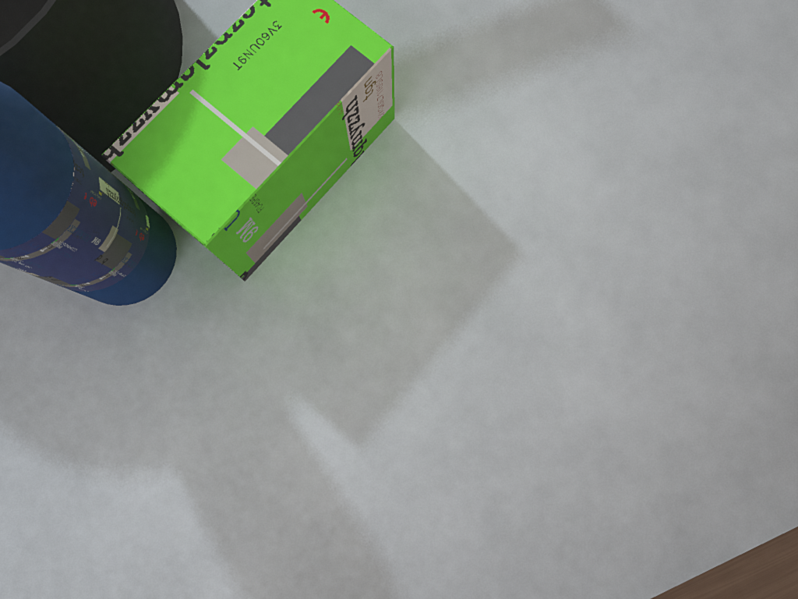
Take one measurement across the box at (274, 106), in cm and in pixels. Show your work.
Real span ≈ 13.0 cm
Edge pixels: (172, 218), (356, 18)
Apparent span = √((356 − 172)² + (218 − 18)²) = 272 px
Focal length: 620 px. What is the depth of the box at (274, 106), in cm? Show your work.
Depth = focal length × real span ÷ apparent span = 620 × 13.0 ÷ 272 = 29.6 cm
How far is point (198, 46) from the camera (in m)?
0.381
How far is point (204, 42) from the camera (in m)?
0.382
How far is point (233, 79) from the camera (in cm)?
29.5
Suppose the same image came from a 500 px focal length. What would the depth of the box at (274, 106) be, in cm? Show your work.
Depth = focal length × real span ÷ apparent span = 500 × 13.0 ÷ 272 = 23.9 cm
